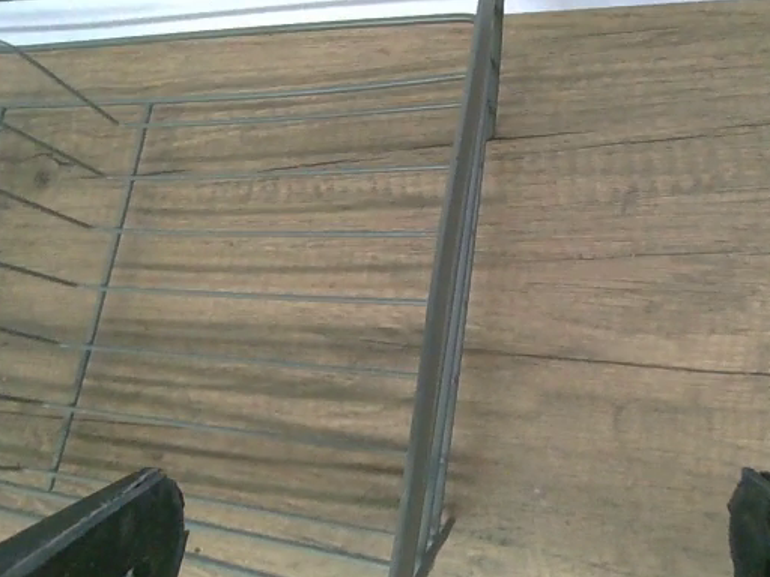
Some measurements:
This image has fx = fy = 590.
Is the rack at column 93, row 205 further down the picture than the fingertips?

No.

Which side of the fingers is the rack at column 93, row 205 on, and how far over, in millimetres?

Something like 206 mm left.

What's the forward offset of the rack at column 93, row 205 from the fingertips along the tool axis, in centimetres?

Around 24.8 cm to go.

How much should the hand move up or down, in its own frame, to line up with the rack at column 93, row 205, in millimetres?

Go 23 mm down.

